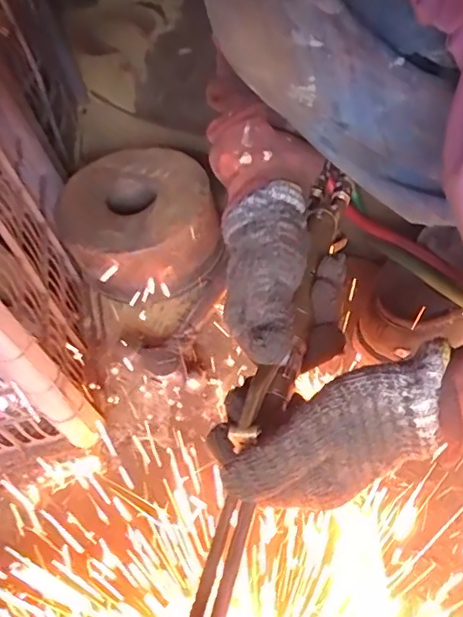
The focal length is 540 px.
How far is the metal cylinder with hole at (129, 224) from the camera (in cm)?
61.8
